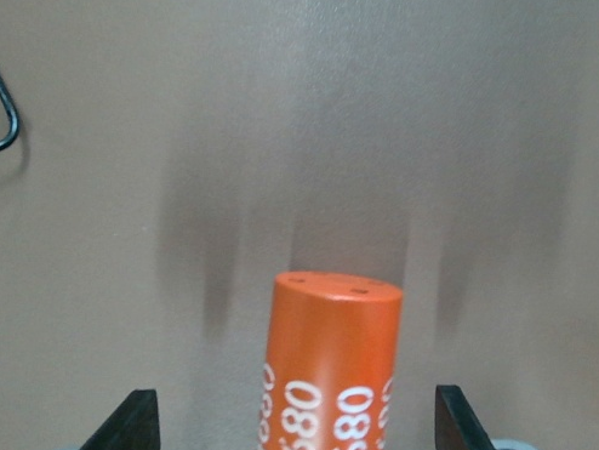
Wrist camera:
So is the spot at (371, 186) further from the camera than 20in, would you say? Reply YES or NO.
NO
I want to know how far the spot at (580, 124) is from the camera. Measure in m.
Roughly 0.174m
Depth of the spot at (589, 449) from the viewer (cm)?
Roughly 18.0cm
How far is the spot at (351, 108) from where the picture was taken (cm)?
Roughly 18.2cm
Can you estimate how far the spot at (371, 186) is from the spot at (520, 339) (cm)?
Roughly 8.5cm
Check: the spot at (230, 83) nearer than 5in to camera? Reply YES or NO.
NO
